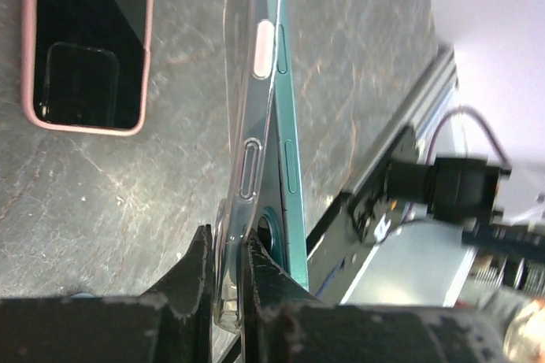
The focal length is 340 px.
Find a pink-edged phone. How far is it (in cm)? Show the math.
Position in the image: (85, 35)
Edge pixels: (22, 66), (148, 68)
Size in pixels = sqrt((148 - 22)^2 + (68 - 66)^2) = 126 px
Real size: about 7.8 cm
Depth = focal length * real size / size in pixels = 340 * 7.8 / 126 = 21.0 cm
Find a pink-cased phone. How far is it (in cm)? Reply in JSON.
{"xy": [27, 15], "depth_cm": 19.2}
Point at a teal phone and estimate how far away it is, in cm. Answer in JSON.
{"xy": [278, 226], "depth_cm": 11.7}
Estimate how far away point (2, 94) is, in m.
0.199
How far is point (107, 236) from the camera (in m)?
0.253
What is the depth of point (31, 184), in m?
0.215
